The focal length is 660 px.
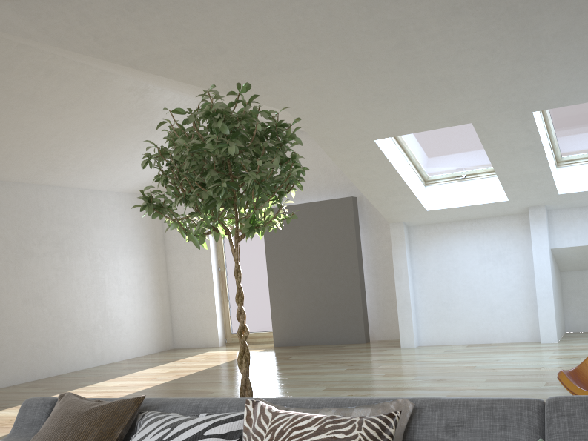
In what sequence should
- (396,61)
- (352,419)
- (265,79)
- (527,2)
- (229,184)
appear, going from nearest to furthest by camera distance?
(352,419), (229,184), (527,2), (396,61), (265,79)

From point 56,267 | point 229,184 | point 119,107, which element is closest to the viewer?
point 229,184

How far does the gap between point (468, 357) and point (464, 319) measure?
124 cm

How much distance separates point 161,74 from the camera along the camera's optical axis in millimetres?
6348

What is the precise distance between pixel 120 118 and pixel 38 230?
2115 mm

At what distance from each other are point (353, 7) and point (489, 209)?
12.9 feet

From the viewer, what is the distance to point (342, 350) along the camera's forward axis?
9183 mm

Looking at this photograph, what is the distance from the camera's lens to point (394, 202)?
836 cm

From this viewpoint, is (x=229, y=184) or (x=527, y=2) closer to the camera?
(x=229, y=184)

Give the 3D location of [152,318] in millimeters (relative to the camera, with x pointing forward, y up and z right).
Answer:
(11517, -1707, -2453)

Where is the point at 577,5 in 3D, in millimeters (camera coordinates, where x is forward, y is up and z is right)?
(4963, 1617, 2140)

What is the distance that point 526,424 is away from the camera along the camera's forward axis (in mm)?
1973

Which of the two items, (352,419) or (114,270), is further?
(114,270)

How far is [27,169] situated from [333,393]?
5.62 meters

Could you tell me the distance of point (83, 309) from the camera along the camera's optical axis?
1019 cm

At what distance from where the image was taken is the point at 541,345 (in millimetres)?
7765

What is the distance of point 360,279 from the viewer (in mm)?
9939

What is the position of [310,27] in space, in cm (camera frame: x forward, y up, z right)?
(552, 157, 14)

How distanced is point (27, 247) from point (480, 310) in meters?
6.31

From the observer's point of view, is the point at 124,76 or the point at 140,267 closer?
the point at 124,76

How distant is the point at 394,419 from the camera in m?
1.93

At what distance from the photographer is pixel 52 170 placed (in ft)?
31.5

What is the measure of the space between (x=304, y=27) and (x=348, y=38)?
14.7 inches
